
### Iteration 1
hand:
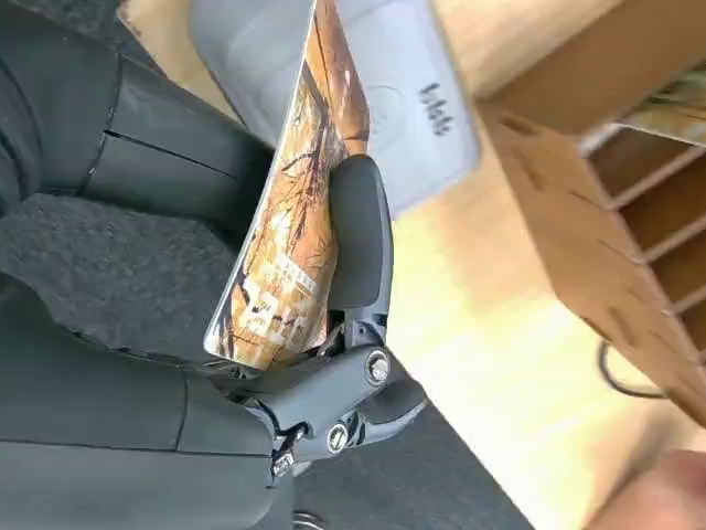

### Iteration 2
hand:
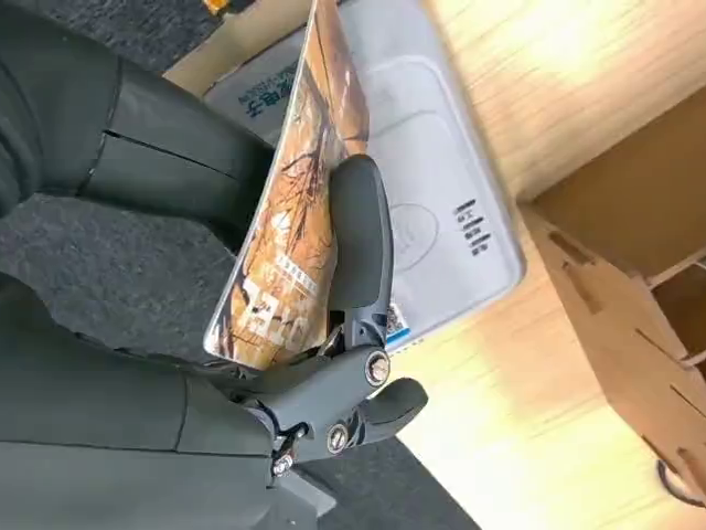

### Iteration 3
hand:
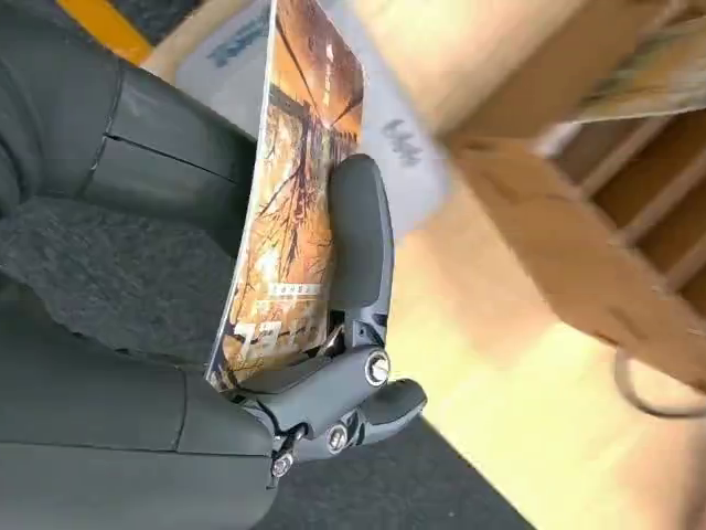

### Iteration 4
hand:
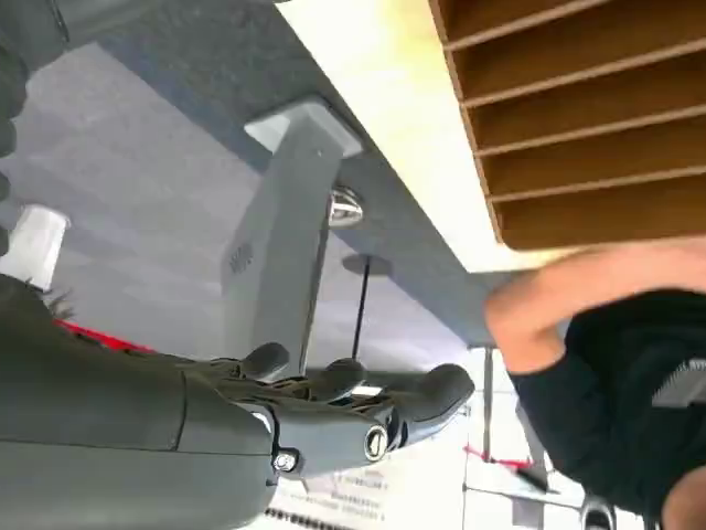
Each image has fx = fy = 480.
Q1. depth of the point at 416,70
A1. 32.5 cm, roughly.

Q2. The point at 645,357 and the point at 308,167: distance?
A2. Around 101.3 cm.

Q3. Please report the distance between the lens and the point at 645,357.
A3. Somewhere near 80.1 cm.

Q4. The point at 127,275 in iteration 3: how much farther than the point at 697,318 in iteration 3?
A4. Around 77.6 cm deeper.

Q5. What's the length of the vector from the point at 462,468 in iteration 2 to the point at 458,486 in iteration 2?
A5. Estimated: 1.7 cm.

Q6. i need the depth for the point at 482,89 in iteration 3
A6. About 26.5 cm.

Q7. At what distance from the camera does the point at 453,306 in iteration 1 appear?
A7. About 30.8 cm.

